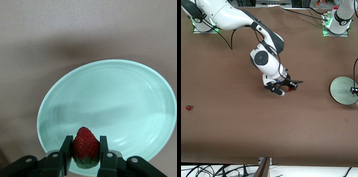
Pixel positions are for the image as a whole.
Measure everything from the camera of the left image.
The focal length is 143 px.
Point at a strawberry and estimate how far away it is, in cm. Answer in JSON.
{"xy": [85, 147], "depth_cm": 13.6}
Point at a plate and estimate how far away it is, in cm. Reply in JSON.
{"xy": [123, 96], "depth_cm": 20.7}
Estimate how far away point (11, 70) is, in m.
0.18
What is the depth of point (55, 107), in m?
0.20
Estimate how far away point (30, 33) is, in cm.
16.6
